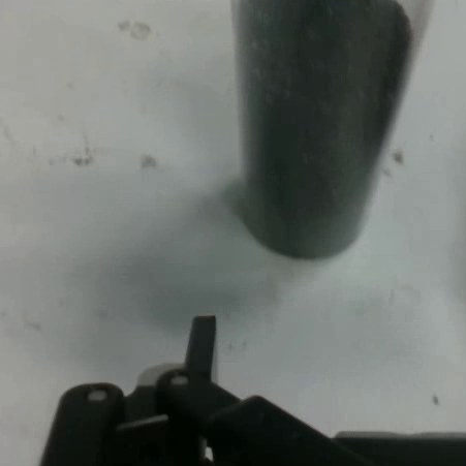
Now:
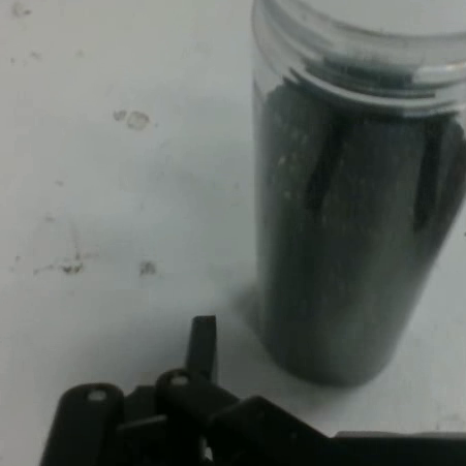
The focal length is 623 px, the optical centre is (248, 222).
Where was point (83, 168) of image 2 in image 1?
[90, 74]
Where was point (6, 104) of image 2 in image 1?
[20, 14]
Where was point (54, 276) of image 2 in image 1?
[66, 167]
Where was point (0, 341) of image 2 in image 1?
[21, 219]
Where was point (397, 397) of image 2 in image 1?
[359, 270]
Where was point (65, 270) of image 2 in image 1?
[76, 162]
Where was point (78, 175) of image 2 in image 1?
[86, 79]
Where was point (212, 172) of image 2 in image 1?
[207, 79]
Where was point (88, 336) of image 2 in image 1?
[97, 217]
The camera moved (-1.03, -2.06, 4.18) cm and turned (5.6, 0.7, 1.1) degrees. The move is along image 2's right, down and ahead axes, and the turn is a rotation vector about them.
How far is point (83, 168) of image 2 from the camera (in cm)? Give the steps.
In image 1: (90, 74)
Lens distortion: small
Without the rotation = (90, 74) rotated by (-5.6, -0.7, -1.1) degrees = (83, 140)
Disparity in y = 140 − 168 = -28 px
Pixels from centre = 140 − 222 = -82 px
Depth = (focal length × move down − pixels from centre × move ahead) ÷ disparity = (623 × (-2.06) − (-82) × 4.18) ÷ (-28) = (-1283.38 − (-342.76)) ÷ (-28) = -940.62 ÷ (-28) = 33.6 cm
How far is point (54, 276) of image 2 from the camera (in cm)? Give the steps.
In image 1: (66, 167)
Lens distortion: small
Without the rotation = (66, 167) rotated by (-5.6, -0.7, -1.1) degrees = (58, 232)
Disparity in y = 232 − 276 = -44 px
Pixels from centre = 232 − 222 = 10 px
Depth = (focal length × move down − pixels from centre × move ahead) ÷ disparity = (623 × (-2.06) − 10 × 4.18) ÷ (-44) = (-1283.38 − 41.8) ÷ (-44) = -1325.18 ÷ (-44) = 30.1 cm
